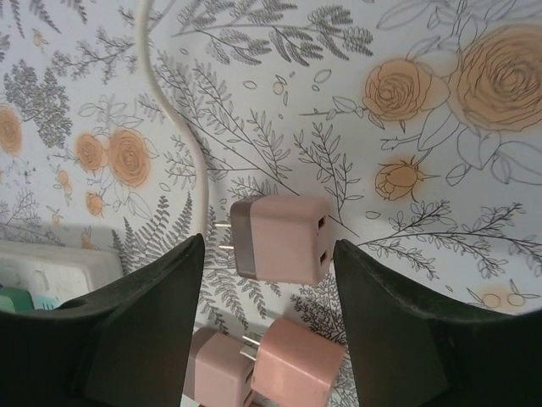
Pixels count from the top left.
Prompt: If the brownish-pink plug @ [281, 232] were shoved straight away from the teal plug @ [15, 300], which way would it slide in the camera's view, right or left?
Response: Right

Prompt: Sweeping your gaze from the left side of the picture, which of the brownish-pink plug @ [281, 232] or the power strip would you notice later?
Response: The brownish-pink plug

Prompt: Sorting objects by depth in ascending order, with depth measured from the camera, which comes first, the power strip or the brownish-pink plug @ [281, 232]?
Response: The brownish-pink plug

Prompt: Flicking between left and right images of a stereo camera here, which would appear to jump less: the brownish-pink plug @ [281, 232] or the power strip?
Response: The power strip

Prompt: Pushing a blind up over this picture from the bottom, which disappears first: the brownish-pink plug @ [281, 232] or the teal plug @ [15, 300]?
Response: The teal plug

